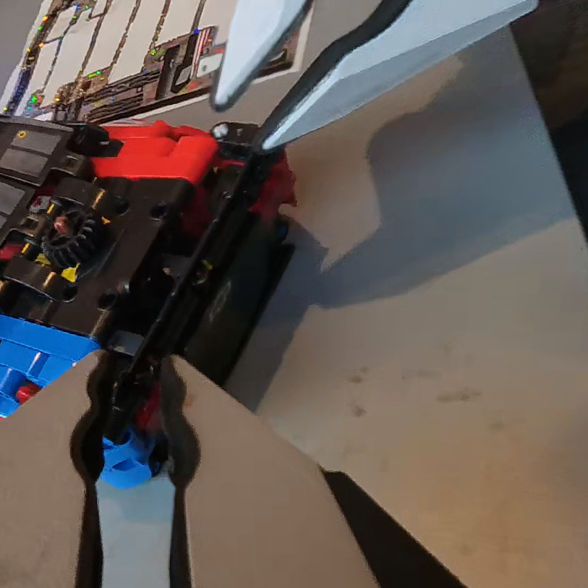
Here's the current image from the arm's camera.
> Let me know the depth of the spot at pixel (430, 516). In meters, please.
0.155 metres
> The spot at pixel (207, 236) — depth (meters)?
0.166 metres
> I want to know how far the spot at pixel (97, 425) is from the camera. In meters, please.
0.100 metres
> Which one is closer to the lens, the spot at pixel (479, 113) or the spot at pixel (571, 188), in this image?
the spot at pixel (479, 113)
